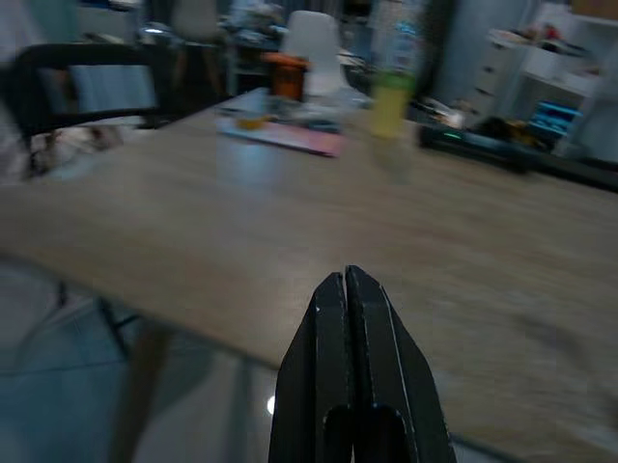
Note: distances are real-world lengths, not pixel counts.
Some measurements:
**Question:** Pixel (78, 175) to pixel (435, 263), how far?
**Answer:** Straight line: 34.8 cm.

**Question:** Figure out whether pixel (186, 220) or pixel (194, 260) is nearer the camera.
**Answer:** Pixel (194, 260) is closer to the camera.

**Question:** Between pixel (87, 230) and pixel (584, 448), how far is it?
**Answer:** Around 35.9 cm.

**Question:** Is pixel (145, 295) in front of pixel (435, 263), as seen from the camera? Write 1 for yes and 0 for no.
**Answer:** 1

